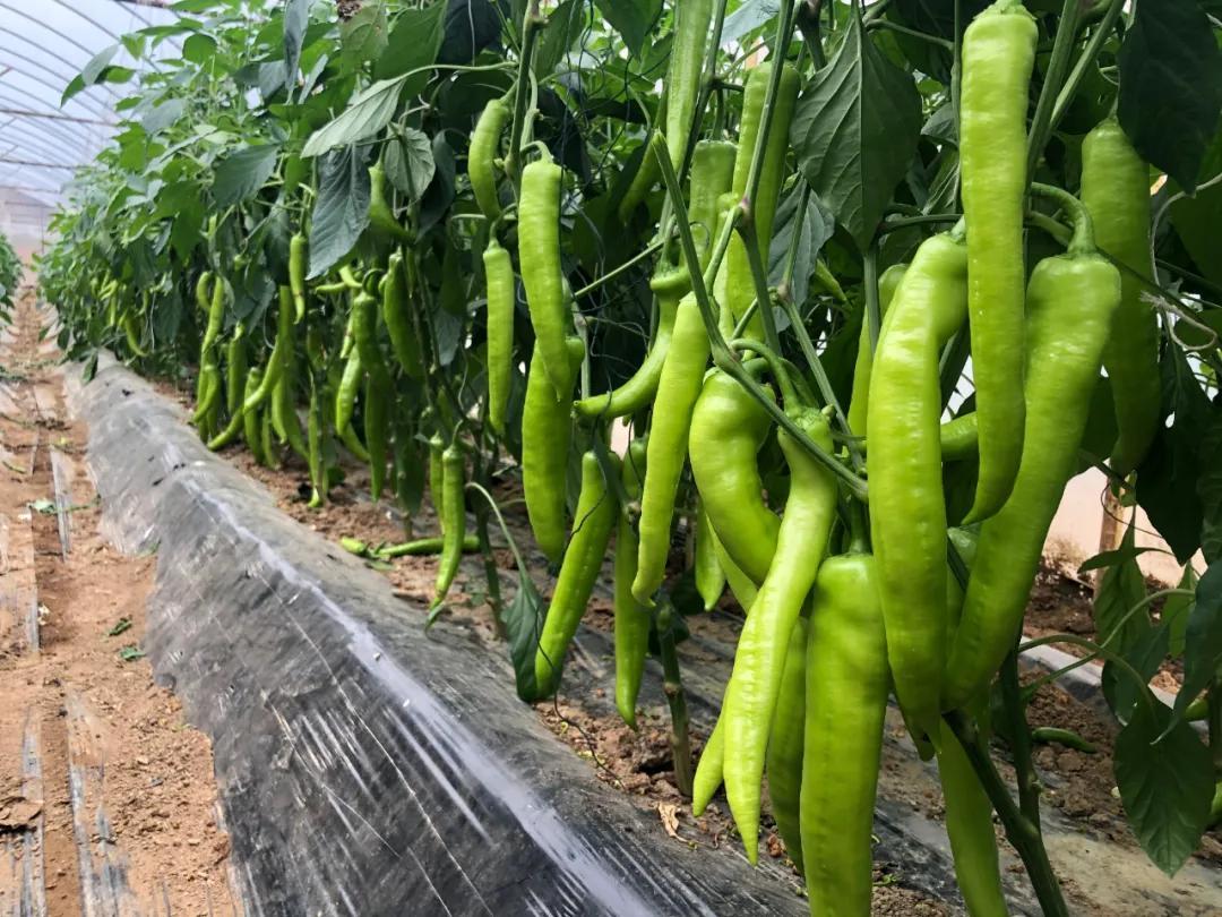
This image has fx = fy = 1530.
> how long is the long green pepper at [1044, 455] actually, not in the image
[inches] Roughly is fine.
8 in
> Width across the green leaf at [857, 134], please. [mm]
62 mm
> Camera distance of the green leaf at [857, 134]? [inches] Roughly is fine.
29 in
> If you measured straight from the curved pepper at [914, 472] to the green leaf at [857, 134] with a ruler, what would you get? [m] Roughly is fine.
0.21 m
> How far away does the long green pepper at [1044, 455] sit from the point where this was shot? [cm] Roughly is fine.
61 cm
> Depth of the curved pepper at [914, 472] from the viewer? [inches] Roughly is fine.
24 in
